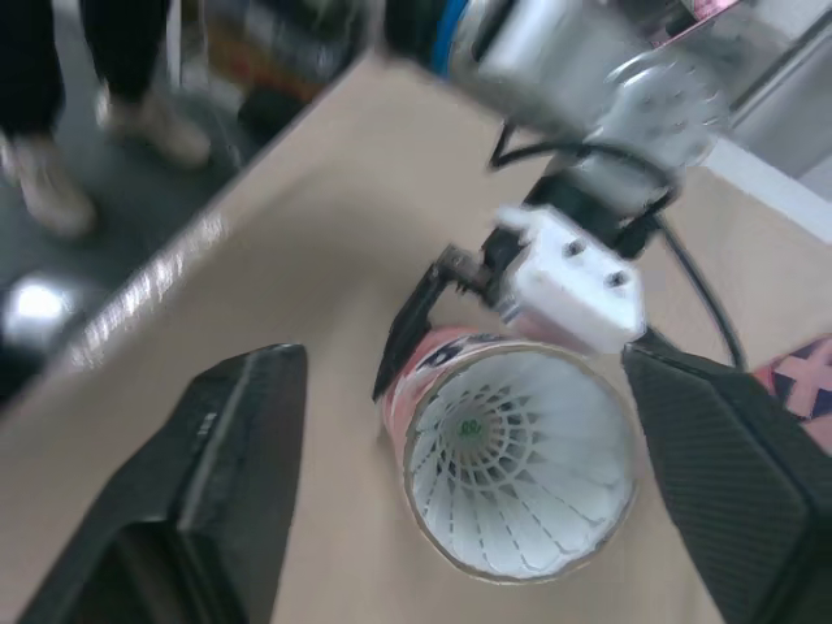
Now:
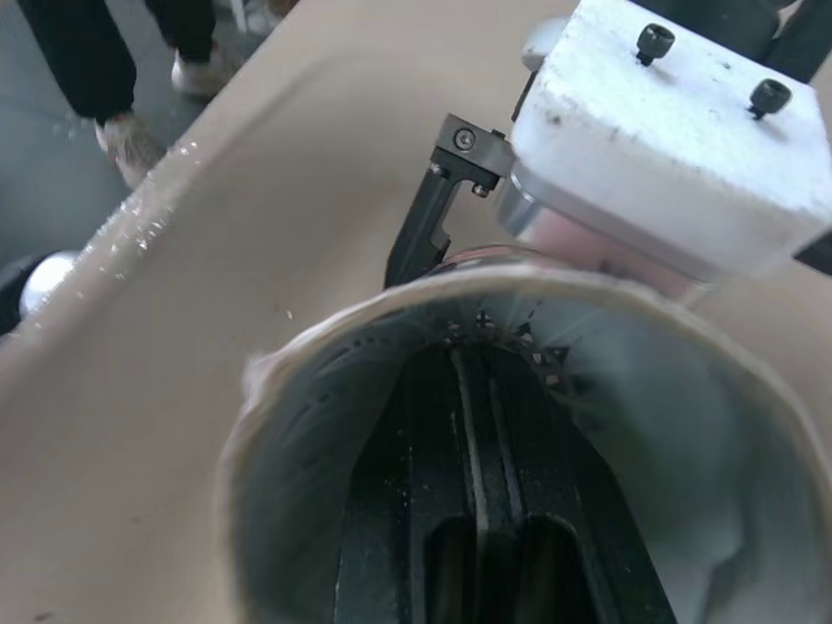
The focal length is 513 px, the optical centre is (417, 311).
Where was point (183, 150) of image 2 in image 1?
[213, 223]
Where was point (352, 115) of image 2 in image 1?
[340, 212]
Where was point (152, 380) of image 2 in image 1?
hidden
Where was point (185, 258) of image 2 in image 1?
[218, 306]
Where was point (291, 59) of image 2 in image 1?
[293, 164]
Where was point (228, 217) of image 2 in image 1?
[250, 278]
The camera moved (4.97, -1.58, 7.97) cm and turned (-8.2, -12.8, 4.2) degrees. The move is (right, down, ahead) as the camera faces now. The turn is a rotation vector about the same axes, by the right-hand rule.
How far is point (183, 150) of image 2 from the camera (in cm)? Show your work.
In image 1: (213, 223)
Lens distortion: small
Without the rotation = (213, 223) rotated by (8.2, 12.8, -4.2) degrees = (324, 164)
Shift in x = 324 - 183 = 141 px
Pixels from centre = 324 - 417 = -93 px
Depth = (focal length * move right - pixels from centre * move ahead) / shift = (513 * 4.97 - (-93) * 7.97) / 141 = (2549.61 - (-741.21)) / 141 = 3290.82 / 141 = 23.3 cm
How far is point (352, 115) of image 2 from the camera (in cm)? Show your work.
In image 1: (340, 212)
Lens distortion: small
Without the rotation = (340, 212) rotated by (8.2, 12.8, -4.2) degrees = (445, 136)
Shift in x = 445 - 352 = 93 px
Pixels from centre = 445 - 417 = 28 px
Depth = (focal length * move right - pixels from centre * move ahead) / shift = (513 * 4.97 - 28 * 7.97) / 93 = (2549.61 - 223.16) / 93 = 2326.45 / 93 = 25.0 cm
